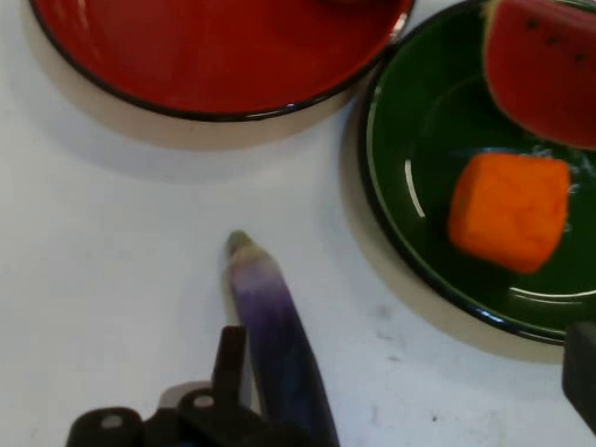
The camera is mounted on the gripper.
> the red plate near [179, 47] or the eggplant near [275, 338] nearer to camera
The eggplant.
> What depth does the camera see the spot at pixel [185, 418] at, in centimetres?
12.3 centimetres.
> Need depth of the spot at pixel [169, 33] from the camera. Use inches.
17.9 inches.
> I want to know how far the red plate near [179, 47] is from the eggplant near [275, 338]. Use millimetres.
207 millimetres.
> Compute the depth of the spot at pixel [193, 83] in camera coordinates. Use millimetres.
441 millimetres.
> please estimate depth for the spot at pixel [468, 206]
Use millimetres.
366 millimetres.
